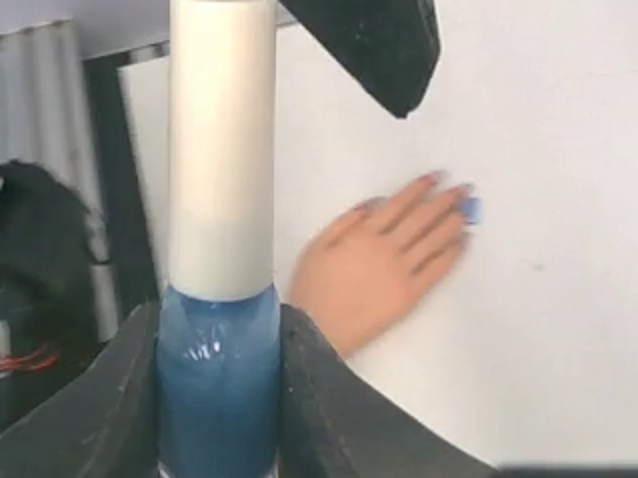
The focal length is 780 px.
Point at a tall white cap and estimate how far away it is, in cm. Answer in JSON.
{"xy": [223, 27], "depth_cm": 10.4}
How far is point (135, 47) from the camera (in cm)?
80.6
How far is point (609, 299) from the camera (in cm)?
54.3
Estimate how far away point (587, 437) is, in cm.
49.7
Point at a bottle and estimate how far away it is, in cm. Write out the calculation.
Pixel: (219, 317)
Edges: (169, 261), (271, 261)
Size in pixels = 271 - 169 = 102 px
True size ≈ 1.5 cm
Distance = focal length × true size / size in pixels = 780 × 1.5 / 102 = 11.5 cm
